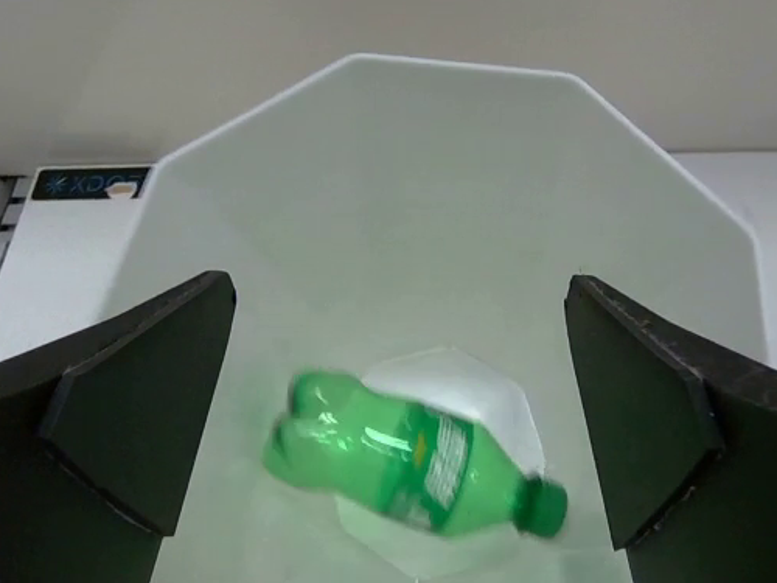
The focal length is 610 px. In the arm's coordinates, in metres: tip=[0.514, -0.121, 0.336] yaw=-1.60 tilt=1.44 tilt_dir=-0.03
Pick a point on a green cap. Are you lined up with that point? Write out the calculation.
Green cap: at (543, 507)
Spot straight below the gripper: (412, 457)
Gap right in the picture ≈ 0.079 m
Gap up in the picture ≈ -0.020 m
Picture right, in the arm's axes = (cos(yaw), sin(yaw)) = (cos(-1.60), sin(-1.60)) = (-0.029, -1.000)
Picture up, in the arm's axes = (-sin(yaw), cos(yaw)) = (1.000, -0.029)
Move = gap right × picture right + gap up × picture up = 0.079 × (-0.029, -1.000) + (-0.020) × (1.000, -0.029) = (-0.022, -0.078) m
New position = tip + move = (0.514, -0.121) + (-0.022, -0.078) = (0.492, -0.199) m
Length of the move = √((-0.022)² + (-0.078)²) = 0.081 m
Lined up (within 0.02 m)? 0.081 ≥ 0.02, so no
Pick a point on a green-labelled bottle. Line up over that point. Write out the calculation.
Green-labelled bottle: at (428, 468)
Spot straight below the gripper: (412, 457)
Gap right in the picture ≈ 0.008 m
Gap up in the picture ≈ -0.006 m
Picture right, in the arm's axes = (cos(yaw), sin(yaw)) = (cos(-1.60), sin(-1.60)) = (-0.029, -1.000)
Picture up, in the arm's axes = (-sin(yaw), cos(yaw)) = (1.000, -0.029)
Move = gap right × picture right + gap up × picture up = 0.008 × (-0.029, -1.000) + (-0.006) × (1.000, -0.029) = (-0.006, -0.008) m
New position = tip + move = (0.514, -0.121) + (-0.006, -0.008) = (0.508, -0.129) m
Length of the move = √((-0.006)² + (-0.008)²) = 0.010 m
Already lined up (within 0.02 m)? 0.010 < 0.02, so yes
